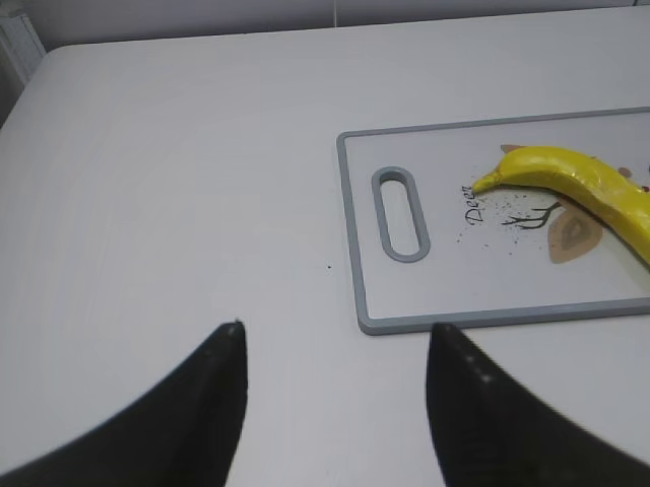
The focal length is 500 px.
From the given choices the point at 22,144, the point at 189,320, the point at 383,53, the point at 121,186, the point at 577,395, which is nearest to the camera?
the point at 577,395

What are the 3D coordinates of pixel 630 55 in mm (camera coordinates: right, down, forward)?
(350, -200, 583)

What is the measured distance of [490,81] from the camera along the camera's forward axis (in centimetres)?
56.4

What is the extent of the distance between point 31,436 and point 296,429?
178 mm

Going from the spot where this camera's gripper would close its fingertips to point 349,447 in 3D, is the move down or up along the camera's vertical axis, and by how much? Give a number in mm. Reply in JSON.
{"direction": "down", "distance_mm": 110}

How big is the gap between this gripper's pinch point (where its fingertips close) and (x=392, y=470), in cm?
23.2

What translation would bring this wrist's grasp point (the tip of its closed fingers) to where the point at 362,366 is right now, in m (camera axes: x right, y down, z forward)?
(0.022, 0.067, 0.239)

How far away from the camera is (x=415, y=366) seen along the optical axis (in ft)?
1.171

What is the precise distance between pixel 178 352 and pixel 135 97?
13.16 inches

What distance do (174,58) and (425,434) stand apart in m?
0.522

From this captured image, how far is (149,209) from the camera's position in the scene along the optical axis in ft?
1.522

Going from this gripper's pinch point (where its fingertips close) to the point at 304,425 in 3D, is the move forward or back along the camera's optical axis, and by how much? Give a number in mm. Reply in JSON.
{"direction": "forward", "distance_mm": 214}

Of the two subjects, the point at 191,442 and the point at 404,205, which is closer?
the point at 191,442

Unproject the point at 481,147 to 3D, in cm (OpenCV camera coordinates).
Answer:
(15.0, -7.9, 49.0)

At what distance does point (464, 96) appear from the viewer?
0.549 metres

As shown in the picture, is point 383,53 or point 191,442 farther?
point 383,53

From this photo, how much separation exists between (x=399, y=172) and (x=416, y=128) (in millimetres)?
68

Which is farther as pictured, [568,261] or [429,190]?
[429,190]

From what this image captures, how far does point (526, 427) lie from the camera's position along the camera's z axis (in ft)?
0.248

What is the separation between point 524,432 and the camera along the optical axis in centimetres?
7.4

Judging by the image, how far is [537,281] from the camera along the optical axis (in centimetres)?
39.0

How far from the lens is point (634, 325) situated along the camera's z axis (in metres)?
0.370

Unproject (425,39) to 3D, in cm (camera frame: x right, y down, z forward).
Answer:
(12.1, -23.6, 62.7)

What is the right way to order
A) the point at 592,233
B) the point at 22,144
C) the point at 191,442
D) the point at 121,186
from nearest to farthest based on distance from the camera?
the point at 191,442, the point at 592,233, the point at 121,186, the point at 22,144

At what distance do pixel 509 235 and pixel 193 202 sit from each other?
0.284 metres

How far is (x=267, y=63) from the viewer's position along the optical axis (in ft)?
1.996
